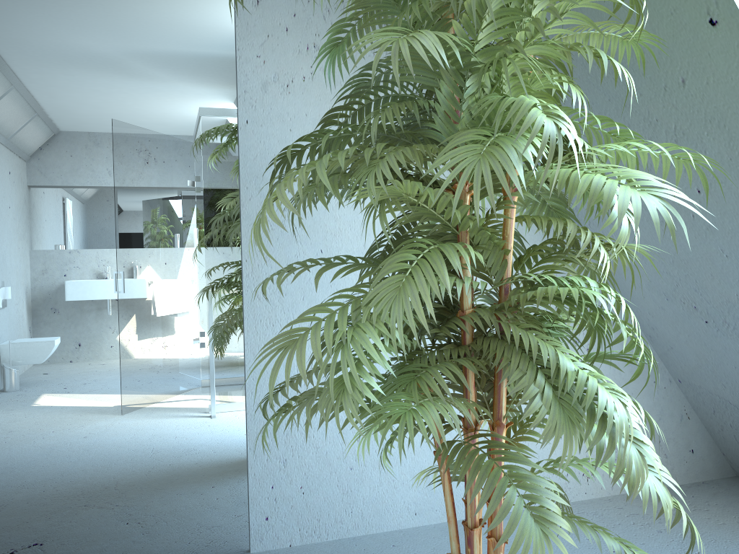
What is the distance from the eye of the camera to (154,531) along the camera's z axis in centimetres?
221

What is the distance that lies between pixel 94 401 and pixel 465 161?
1.70 meters

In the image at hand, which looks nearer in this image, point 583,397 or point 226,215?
point 583,397

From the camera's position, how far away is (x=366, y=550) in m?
2.29

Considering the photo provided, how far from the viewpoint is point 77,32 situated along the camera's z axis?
2107mm

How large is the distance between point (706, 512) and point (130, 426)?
88.2 inches

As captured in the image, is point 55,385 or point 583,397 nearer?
point 583,397

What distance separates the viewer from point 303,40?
2317mm

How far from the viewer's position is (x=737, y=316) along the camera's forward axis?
2.22 m

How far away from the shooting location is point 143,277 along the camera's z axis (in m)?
2.18

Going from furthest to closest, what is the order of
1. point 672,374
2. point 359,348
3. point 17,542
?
point 672,374 → point 17,542 → point 359,348

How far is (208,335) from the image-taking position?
2253 mm

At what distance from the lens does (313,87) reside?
7.65 feet

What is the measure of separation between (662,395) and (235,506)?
1.88 meters

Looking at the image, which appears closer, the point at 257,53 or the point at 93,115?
the point at 93,115

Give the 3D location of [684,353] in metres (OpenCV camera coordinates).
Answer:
(1.30, 0.32, 2.65)

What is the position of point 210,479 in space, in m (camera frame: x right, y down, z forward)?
(-0.56, 0.72, 2.26)

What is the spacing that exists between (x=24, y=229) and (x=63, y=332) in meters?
0.36

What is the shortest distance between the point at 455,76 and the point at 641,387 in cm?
205

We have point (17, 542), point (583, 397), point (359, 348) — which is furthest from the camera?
point (17, 542)

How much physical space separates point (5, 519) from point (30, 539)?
103 millimetres

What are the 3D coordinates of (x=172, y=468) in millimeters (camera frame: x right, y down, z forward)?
(-683, 666, 2224)

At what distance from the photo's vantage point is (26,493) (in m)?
2.09
